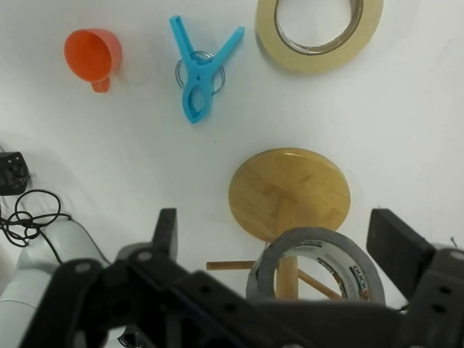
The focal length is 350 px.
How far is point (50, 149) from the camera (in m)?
0.538
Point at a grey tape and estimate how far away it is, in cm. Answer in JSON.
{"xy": [315, 243], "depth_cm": 29.9}
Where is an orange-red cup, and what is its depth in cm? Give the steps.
Position in the image: (92, 47)
Edge pixels: (80, 78), (104, 29)
Size in pixels = sqrt((104 - 80)**2 + (78 - 29)**2) = 55 px
Physical size ~ 6.1 cm
Depth = focal length * physical size / size in pixels = 350 * 6.1 / 55 = 38.8 cm
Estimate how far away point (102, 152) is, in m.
0.520
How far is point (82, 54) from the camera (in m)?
0.405
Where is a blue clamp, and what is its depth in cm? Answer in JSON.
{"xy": [202, 68], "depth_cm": 39.5}
